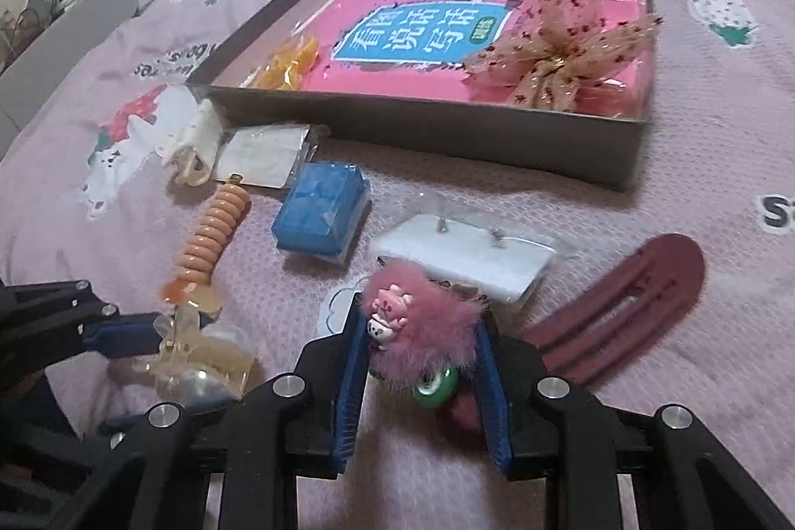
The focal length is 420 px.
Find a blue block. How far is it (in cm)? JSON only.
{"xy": [322, 214], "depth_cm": 17.1}
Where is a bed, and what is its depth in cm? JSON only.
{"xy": [730, 139], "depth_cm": 16.7}
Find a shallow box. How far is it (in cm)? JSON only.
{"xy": [445, 136], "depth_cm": 19.6}
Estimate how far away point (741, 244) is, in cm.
13.3
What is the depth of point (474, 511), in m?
0.10
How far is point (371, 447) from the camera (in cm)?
12.3
